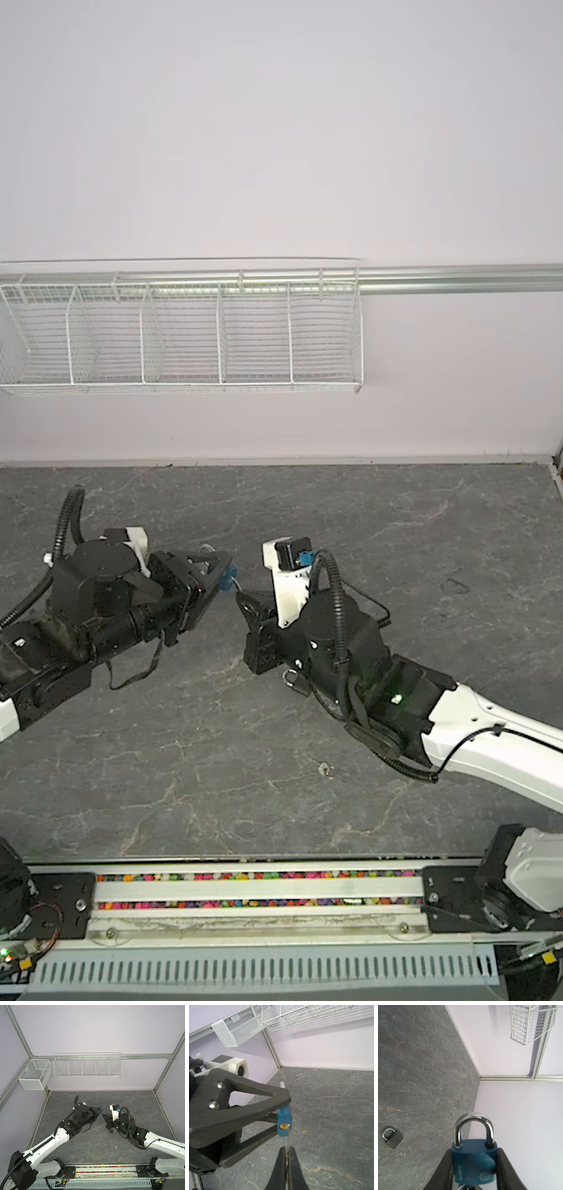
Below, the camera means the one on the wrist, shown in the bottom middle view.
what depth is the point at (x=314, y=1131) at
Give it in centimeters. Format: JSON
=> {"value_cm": 36.4}
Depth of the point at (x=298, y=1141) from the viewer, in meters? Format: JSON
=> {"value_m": 0.364}
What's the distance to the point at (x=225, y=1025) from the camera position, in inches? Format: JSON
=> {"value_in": 16.4}
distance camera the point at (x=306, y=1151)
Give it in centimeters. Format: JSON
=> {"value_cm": 33.0}
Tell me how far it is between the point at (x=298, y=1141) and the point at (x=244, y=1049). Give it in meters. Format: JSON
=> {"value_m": 0.579}
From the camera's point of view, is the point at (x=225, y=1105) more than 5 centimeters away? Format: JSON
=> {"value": true}
